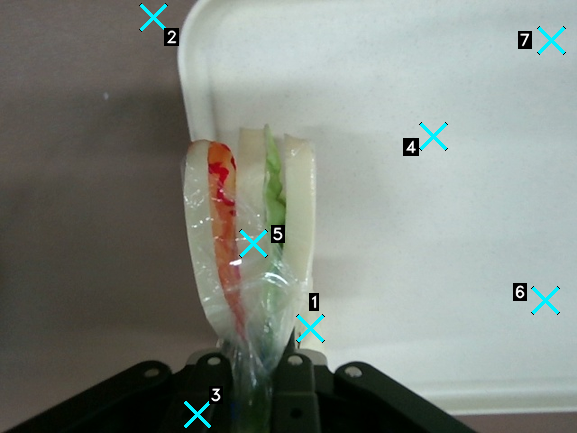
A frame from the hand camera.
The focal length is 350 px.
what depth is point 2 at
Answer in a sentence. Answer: Point 2 sits about 165 mm away.
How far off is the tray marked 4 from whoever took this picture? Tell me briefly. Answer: 181 mm or so.
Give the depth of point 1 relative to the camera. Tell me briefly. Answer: Approximately 175 mm.
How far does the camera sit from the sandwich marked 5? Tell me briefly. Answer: Roughly 131 mm from the viewpoint.
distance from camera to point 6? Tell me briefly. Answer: Approximately 220 mm.
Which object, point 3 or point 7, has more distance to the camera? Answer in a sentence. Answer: The farther one is point 7.
